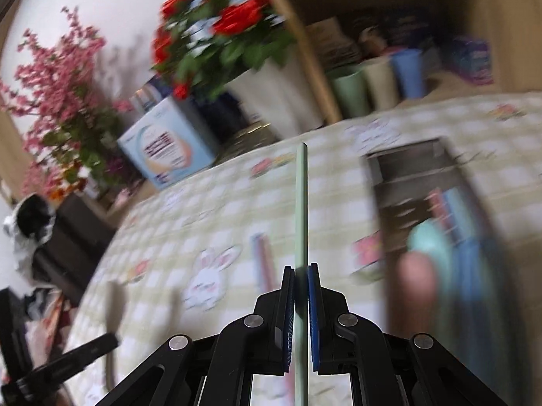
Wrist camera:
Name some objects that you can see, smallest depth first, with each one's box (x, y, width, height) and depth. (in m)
1. blue cup: [391, 49, 35, 49]; 0.377 m
2. beige cup: [362, 56, 38, 54]; 0.390 m
3. green cup: [327, 66, 44, 52]; 0.391 m
4. white flower pot: [227, 49, 96, 90]; 0.415 m
5. light blue box: [118, 97, 101, 93]; 0.590 m

